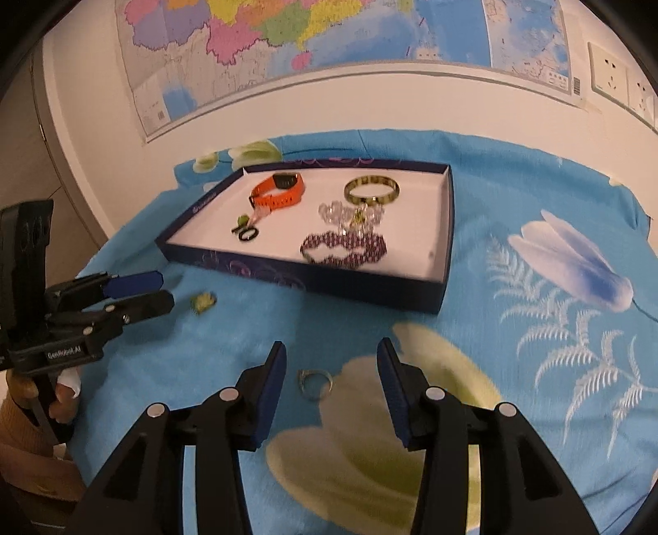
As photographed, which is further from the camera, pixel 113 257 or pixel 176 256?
pixel 113 257

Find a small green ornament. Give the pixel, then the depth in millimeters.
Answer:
(202, 302), 191 millimeters

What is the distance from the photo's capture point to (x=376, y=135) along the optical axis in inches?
12.64

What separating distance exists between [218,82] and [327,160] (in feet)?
0.990

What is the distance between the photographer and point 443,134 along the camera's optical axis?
0.287 metres

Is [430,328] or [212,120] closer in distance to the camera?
[430,328]

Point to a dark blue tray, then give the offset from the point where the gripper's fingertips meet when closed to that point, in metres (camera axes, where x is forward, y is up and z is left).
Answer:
(329, 283), offset (0.037, 0.037, 0.002)

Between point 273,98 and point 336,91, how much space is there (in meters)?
0.112

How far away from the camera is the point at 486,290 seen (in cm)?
15.6

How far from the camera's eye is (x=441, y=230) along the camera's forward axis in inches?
8.03

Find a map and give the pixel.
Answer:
(329, 32)

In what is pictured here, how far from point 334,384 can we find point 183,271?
20.2cm

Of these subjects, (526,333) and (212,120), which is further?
(212,120)

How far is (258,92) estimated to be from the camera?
12.96 inches

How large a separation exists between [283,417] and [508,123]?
16.82 inches

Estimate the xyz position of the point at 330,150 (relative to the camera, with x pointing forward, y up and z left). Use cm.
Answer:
(35.4, 21.0, 0.0)

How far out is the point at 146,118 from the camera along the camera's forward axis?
41.1 cm

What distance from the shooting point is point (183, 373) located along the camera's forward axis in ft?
0.504

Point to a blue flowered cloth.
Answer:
[554,329]

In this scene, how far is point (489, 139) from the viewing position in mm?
263

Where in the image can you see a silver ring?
(314, 384)

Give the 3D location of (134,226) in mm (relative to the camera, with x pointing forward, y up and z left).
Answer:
(376, 115, 386)
